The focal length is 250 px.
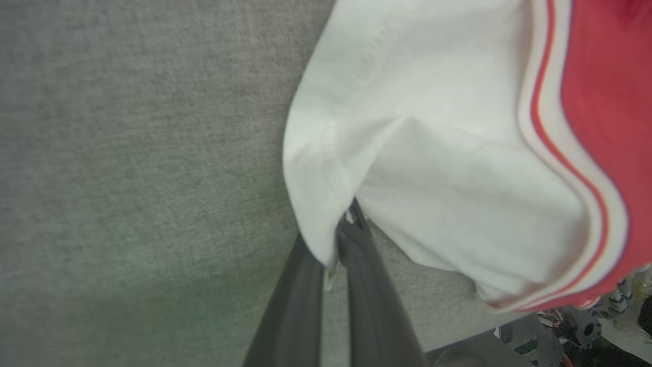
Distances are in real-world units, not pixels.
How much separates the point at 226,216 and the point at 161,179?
0.020 meters

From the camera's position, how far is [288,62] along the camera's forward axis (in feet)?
0.226

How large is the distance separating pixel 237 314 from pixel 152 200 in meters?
0.045

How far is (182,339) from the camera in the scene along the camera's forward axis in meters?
0.080

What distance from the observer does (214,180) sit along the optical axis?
68 mm

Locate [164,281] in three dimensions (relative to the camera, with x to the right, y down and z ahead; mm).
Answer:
(-48, 32, 72)

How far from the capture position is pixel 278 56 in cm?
6.7

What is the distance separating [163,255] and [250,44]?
0.063 meters

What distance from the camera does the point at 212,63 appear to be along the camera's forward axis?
0.061m

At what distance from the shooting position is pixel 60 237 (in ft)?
0.208

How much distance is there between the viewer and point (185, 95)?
61 mm

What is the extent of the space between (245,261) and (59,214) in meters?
0.050

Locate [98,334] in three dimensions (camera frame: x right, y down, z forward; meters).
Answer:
(-0.071, 0.050, 0.073)

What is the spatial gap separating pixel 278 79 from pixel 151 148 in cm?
3.8

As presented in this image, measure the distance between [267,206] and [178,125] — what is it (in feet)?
0.107

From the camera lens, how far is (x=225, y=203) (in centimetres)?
7.1

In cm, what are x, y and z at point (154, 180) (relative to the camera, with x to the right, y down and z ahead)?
(-4.5, 0.1, 6.4)

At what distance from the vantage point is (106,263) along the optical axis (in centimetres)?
6.8
